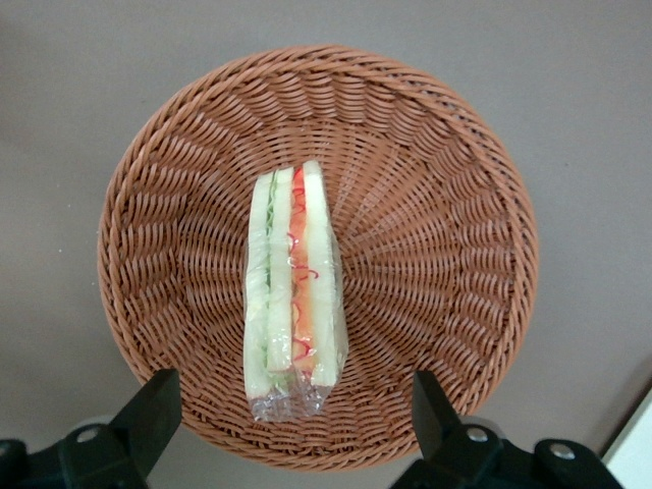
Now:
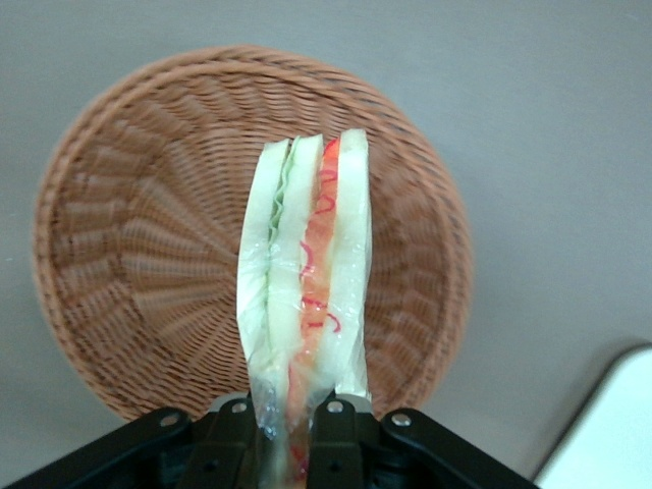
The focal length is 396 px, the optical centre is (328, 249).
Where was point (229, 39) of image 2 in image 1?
[302, 43]
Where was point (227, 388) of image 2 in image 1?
hidden
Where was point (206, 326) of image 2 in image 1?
hidden
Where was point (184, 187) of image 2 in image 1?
[247, 183]
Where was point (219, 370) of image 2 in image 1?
hidden
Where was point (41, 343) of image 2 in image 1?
[81, 338]
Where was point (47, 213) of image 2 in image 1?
[119, 200]
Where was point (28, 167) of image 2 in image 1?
[89, 158]
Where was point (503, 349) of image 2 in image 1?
[549, 357]
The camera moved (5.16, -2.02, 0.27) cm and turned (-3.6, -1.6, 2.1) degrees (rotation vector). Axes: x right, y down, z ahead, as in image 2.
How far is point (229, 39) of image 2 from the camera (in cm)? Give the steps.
Same point in image 1: (302, 43)
Lens distortion: small
Without the rotation = (302, 43) rotated by (3.6, 1.6, -2.1) degrees = (304, 12)
Shift in x = 304 - 229 = 75 px
Pixels from centre = 304 - 328 = -24 px
Depth = (focal length * move right - pixels from centre * move ahead) / shift = (396 * 5.16 - (-24) * 0.27) / 75 = (2043.36 - (-6.48)) / 75 = 2049.84 / 75 = 27.3 cm
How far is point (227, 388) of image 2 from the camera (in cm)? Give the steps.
Same point in image 1: hidden, so can't triangulate
Estimated depth: about 32.5 cm
